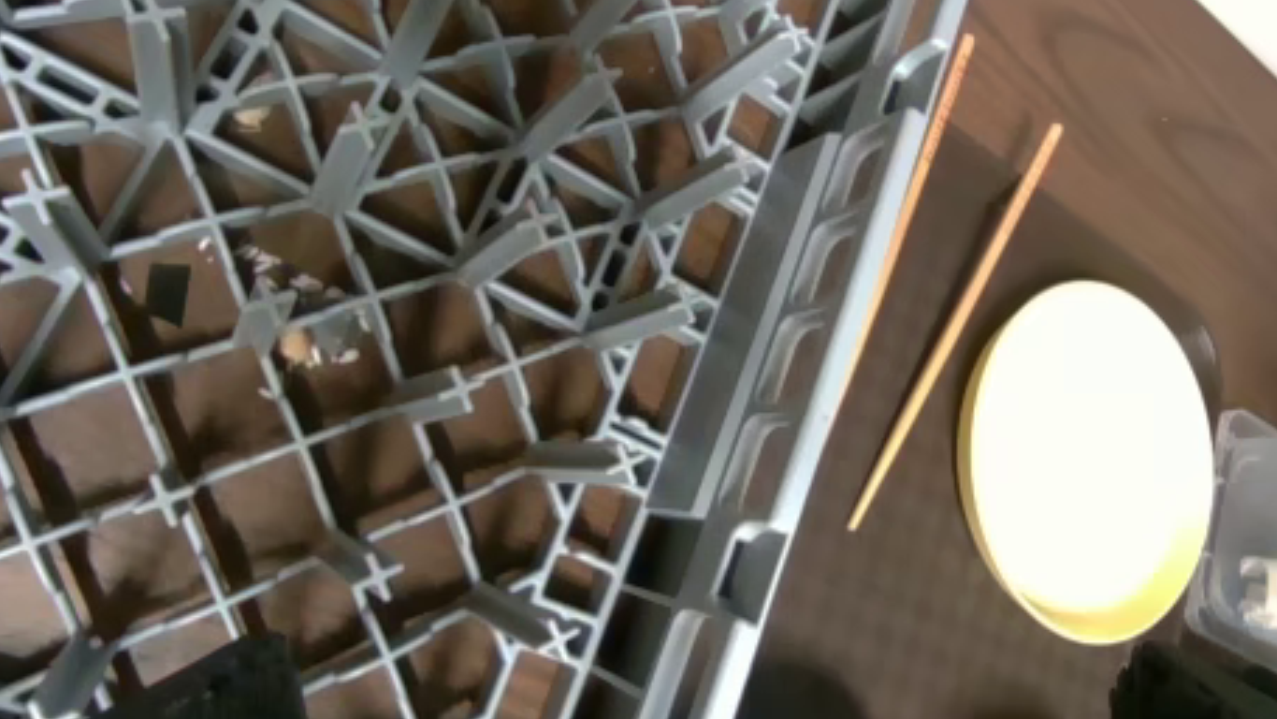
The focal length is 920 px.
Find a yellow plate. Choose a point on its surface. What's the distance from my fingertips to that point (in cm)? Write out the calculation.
Where the fingertips would meet: pixel (702, 684), depth ≈ 9.5 cm
Yellow plate: pixel (1087, 462), depth ≈ 49.0 cm
Forward = object depth - fingertip depth = 49.0 - 9.5 = 39.5 cm
Right of the fingertips ≈ 20.3 cm
Down from the fingertips ≈ 2.1 cm
Total distance = √(forward² + right² + down²) = √(39.5² + 20.3² + 2.1²) = 44.5 cm
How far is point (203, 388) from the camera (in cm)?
29.5
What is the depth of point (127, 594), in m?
0.28
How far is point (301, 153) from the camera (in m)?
0.31
